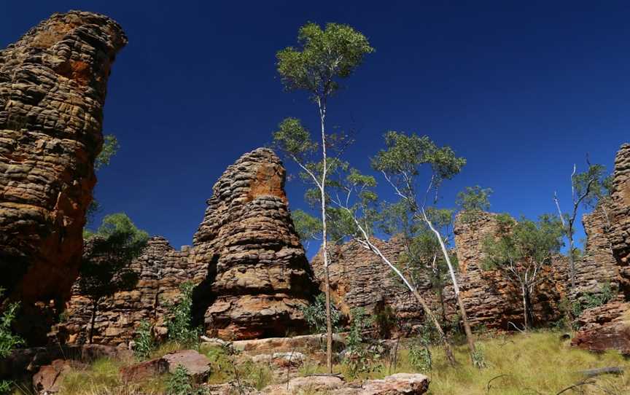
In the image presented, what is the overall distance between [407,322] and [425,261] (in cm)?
631

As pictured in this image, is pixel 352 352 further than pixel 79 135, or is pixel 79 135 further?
pixel 79 135

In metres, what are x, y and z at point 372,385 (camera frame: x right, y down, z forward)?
(1.16, 3.77, 7.18)

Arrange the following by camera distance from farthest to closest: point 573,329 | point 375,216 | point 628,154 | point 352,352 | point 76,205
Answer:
point 375,216, point 573,329, point 628,154, point 76,205, point 352,352

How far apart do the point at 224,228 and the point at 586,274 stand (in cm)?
2888

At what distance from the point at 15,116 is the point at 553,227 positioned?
39.7 m

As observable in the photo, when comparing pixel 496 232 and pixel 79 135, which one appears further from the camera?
pixel 496 232

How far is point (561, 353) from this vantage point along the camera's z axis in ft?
51.4

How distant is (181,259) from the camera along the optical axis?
22.9m

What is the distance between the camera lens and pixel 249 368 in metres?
10.0

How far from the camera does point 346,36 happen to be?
2022 centimetres

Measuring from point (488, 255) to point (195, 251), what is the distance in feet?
91.2

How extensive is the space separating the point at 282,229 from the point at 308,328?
15.7 feet

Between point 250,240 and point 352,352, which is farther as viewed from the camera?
point 250,240

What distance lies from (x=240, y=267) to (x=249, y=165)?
619cm

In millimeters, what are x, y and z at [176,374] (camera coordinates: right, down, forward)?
(-2894, 3699, 7453)

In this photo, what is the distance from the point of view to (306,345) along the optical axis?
46.9 ft

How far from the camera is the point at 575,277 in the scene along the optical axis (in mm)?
29578

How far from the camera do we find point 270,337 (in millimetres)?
14469

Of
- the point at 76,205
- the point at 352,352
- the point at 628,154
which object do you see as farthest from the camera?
the point at 628,154

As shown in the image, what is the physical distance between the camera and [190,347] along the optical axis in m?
12.4

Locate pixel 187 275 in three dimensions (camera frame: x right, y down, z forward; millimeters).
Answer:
(-7769, 4759, 21719)

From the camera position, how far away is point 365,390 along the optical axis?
6.91m
